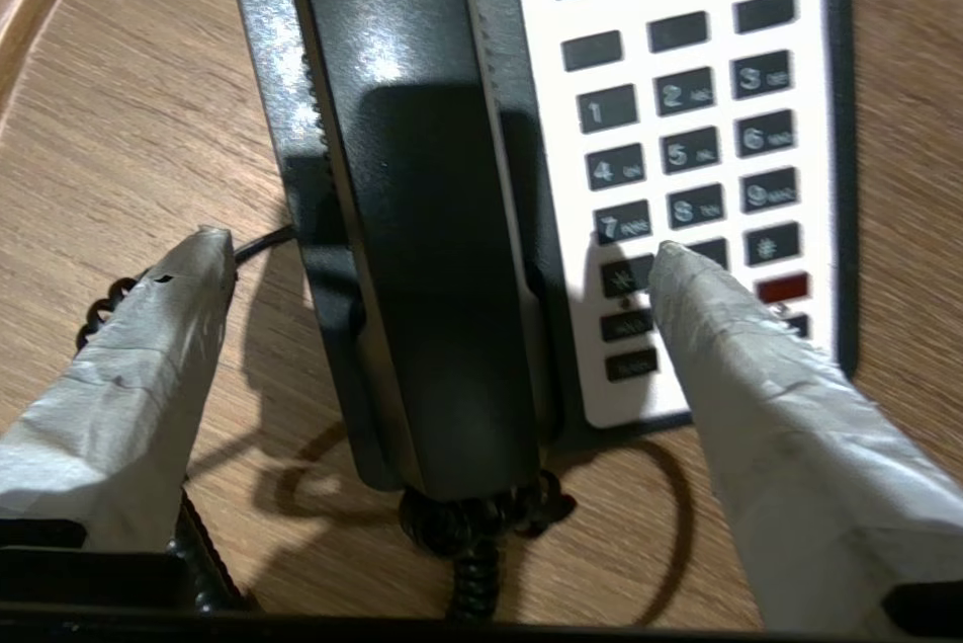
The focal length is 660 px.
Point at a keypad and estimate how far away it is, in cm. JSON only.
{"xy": [684, 126], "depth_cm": 17.4}
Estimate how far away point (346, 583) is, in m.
0.244
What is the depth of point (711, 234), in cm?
18.0
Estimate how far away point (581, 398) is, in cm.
19.3
